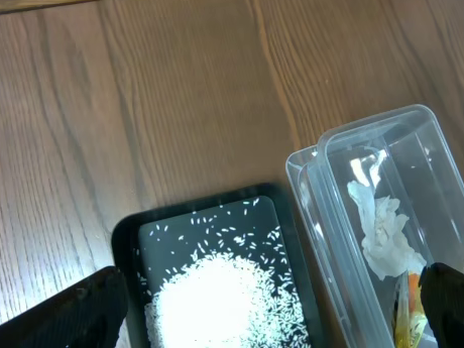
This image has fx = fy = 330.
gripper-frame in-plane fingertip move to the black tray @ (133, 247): 15.3 cm to the left / 16.7 cm down
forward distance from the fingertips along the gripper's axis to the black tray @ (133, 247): 21.5 cm
